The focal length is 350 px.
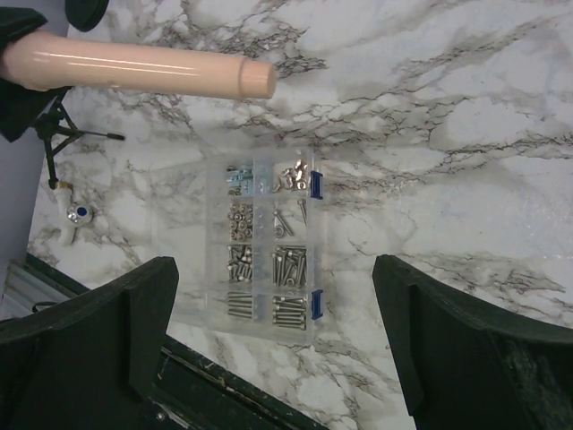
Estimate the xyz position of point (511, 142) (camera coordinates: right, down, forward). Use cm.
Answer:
(19.3, -6.4, 30.2)

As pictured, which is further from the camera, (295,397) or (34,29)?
(295,397)

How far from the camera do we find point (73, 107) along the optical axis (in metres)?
0.624

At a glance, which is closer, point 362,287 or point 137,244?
point 362,287

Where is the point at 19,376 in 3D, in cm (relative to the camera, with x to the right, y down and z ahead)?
(-4.8, 2.9, 6.2)

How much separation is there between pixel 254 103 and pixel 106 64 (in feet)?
0.638

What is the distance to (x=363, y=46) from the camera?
1.218 ft

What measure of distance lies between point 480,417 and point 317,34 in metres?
0.411

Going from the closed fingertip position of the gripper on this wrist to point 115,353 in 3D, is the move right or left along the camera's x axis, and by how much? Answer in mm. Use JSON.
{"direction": "left", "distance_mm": 42}

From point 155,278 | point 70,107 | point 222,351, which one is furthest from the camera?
point 70,107

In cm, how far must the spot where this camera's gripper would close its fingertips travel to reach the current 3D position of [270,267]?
25.6

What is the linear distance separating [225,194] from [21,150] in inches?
19.40

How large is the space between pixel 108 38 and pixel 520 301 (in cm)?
68.7

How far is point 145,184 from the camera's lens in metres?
0.521

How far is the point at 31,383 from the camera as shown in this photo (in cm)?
6.5

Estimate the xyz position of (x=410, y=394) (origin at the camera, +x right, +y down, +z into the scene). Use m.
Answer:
(0.038, 0.055, 0.108)

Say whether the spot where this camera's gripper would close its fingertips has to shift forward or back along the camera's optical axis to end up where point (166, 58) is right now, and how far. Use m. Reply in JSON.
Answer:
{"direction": "forward", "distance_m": 0.112}

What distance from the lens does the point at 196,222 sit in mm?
469

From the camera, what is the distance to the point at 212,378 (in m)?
0.446

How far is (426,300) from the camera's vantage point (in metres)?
0.093

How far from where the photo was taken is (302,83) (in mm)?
404

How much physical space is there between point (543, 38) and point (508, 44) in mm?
25

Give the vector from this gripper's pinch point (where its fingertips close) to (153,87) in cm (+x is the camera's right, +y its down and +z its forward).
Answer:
(-9.9, -12.0, 12.1)

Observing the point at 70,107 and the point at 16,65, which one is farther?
the point at 70,107

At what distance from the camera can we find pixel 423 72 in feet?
1.116

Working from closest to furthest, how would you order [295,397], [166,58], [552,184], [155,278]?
[155,278] < [166,58] < [552,184] < [295,397]

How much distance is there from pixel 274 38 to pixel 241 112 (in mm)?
97
